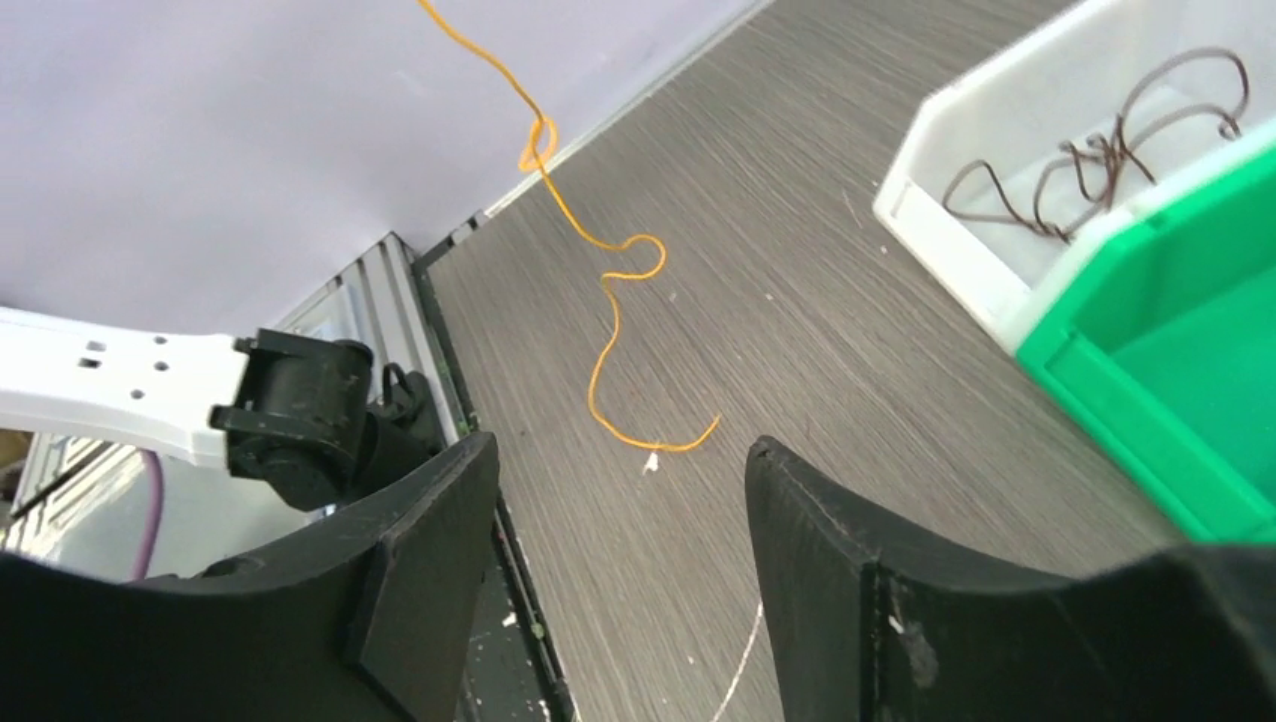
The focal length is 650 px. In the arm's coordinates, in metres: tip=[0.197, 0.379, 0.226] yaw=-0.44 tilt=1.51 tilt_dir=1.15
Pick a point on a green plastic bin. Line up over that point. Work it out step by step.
Green plastic bin: pixel (1150, 349)
Going straight down, the gripper lands at: (817, 646)
Gap right in the image ≈ 0.173 m
Gap up in the image ≈ 0.106 m
Image right, in the arm's axes = (cos(yaw), sin(yaw)) = (cos(-0.44), sin(-0.44)) = (0.905, -0.426)
Image up, in the arm's axes = (-sin(yaw), cos(yaw)) = (0.426, 0.905)
Move = gap right * image right + gap up * image up = 0.173 * (0.905, -0.426) + 0.106 * (0.426, 0.905) = (0.202, 0.022) m
Goal = tip + move = (0.197, 0.379) + (0.202, 0.022) = (0.399, 0.401) m
Length of the move = sqrt(0.202^2 + 0.022^2) = 0.203 m
Lined up already (within 0.02 m)? 0.203 >= 0.02, so no
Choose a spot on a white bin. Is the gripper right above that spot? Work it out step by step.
White bin: pixel (1043, 94)
Going straight down, the gripper lands at: (817, 646)
Gap right in the image ≈ 0.175 m
Gap up in the image ≈ 0.239 m
Image right, in the arm's axes = (cos(yaw), sin(yaw)) = (cos(-0.44), sin(-0.44)) = (0.905, -0.426)
Image up, in the arm's axes = (-sin(yaw), cos(yaw)) = (0.426, 0.905)
Move = gap right * image right + gap up * image up = 0.175 * (0.905, -0.426) + 0.239 * (0.426, 0.905) = (0.260, 0.142) m
Goal = tip + move = (0.197, 0.379) + (0.260, 0.142) = (0.457, 0.521) m
Length of the move = sqrt(0.260^2 + 0.142^2) = 0.296 m
Lined up (within 0.02 m)? 0.296 >= 0.02, so no
